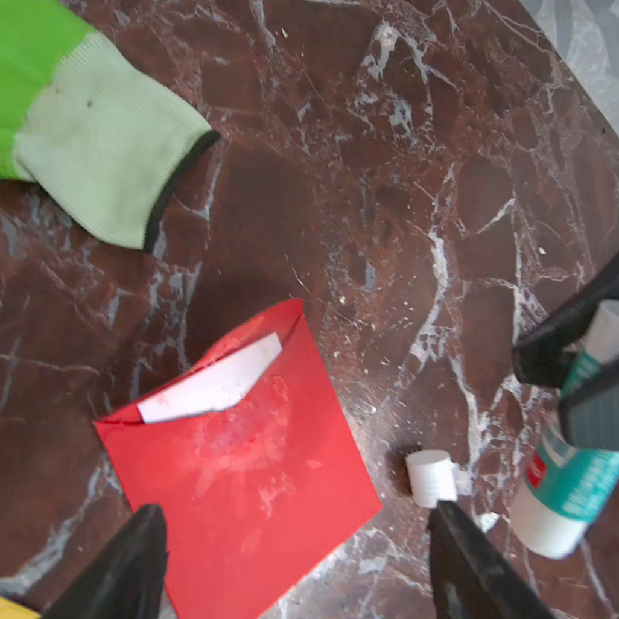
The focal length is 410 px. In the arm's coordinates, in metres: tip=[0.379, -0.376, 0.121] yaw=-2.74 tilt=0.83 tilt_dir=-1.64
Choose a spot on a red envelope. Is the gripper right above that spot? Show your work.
Red envelope: at (253, 474)
Spot straight below the gripper: (196, 466)
Gap right in the image: about 0.028 m
Gap up in the image: about -0.005 m
Image right, in the arm's axes = (cos(yaw), sin(yaw)) = (cos(-2.74), sin(-2.74)) = (-0.920, -0.391)
Image up, in the arm's axes = (-sin(yaw), cos(yaw)) = (0.391, -0.920)
Move = gap right * image right + gap up * image up = 0.028 * (-0.920, -0.391) + (-0.005) * (0.391, -0.920) = (-0.028, -0.006) m
New position = tip + move = (0.379, -0.376) + (-0.028, -0.006) = (0.351, -0.382) m
Distance to move = sqrt((-0.028)^2 + (-0.006)^2) = 0.029 m
Lined up (within 0.02 m)? 0.029 >= 0.02, so no
